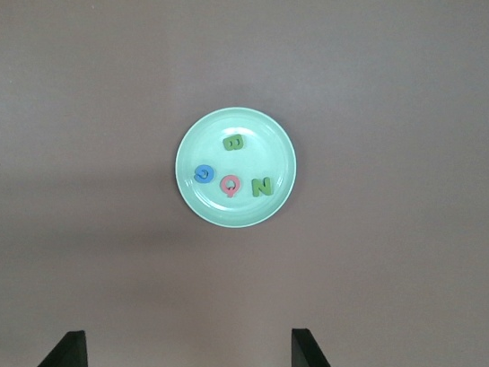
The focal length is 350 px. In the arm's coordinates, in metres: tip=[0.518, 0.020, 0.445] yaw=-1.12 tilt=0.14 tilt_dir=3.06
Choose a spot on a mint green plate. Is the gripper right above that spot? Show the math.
Mint green plate: at (220, 204)
Going straight down, the gripper lands at: (220, 184)
Offset right in the picture ≈ -0.001 m
Offset up in the picture ≈ -0.035 m
Picture right, in the arm's axes = (cos(yaw), sin(yaw)) = (cos(-1.12), sin(-1.12)) = (0.436, -0.900)
Picture up, in the arm's axes = (-sin(yaw), cos(yaw)) = (0.900, 0.436)
Move = offset right × picture right + offset up × picture up = -0.001 × (0.436, -0.900) + (-0.035) × (0.900, 0.436) = (-0.032, -0.014) m
New position = tip + move = (0.518, 0.020) + (-0.032, -0.014) = (0.486, 0.006) m
Distance to move = √((-0.032)² + (-0.014)²) = 0.035 m
Lined up (within 0.02 m)? 0.035 ≥ 0.02, so no
